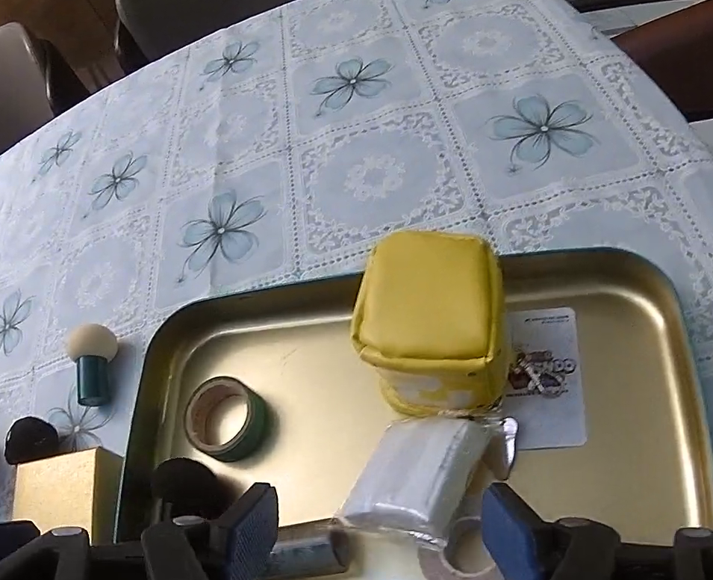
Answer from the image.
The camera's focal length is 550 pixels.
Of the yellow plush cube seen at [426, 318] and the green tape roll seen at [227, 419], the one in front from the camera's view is the yellow plush cube.
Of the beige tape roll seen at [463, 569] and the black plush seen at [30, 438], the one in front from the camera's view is the beige tape roll.
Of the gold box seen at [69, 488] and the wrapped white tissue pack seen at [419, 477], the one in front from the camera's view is the wrapped white tissue pack.
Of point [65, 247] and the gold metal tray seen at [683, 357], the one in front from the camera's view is the gold metal tray seen at [683, 357].
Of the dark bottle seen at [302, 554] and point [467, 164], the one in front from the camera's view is the dark bottle seen at [302, 554].
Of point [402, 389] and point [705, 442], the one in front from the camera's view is point [705, 442].
